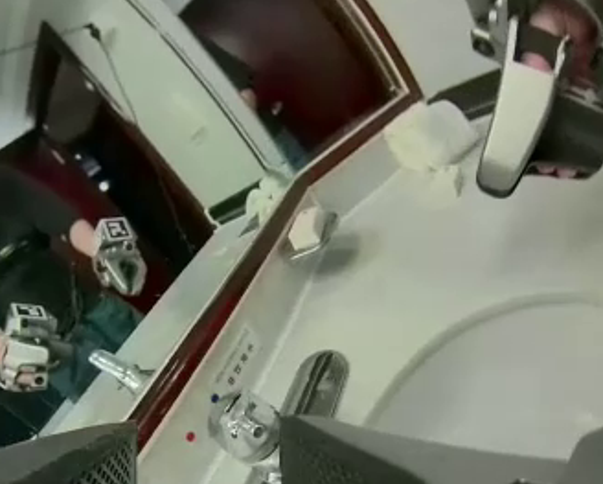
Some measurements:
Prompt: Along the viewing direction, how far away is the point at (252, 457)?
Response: roughly 0.179 metres

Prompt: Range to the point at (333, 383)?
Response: roughly 0.294 metres

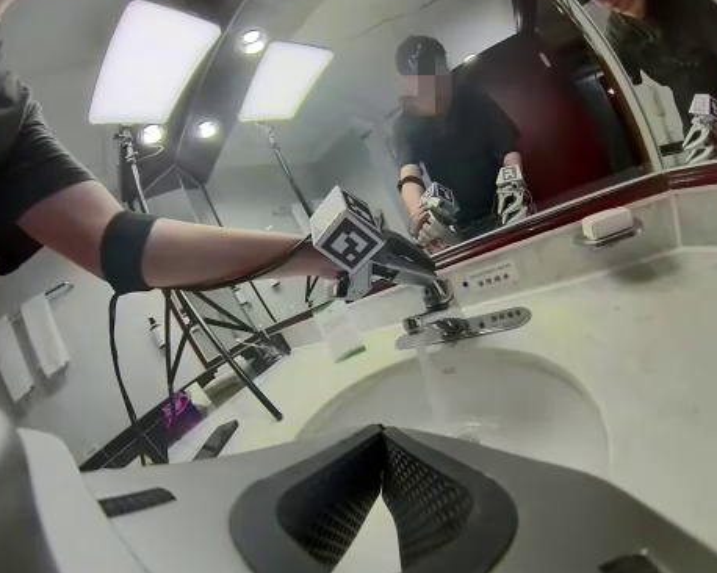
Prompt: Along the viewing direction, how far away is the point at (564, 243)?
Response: roughly 0.316 metres

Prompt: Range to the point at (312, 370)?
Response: roughly 0.612 metres

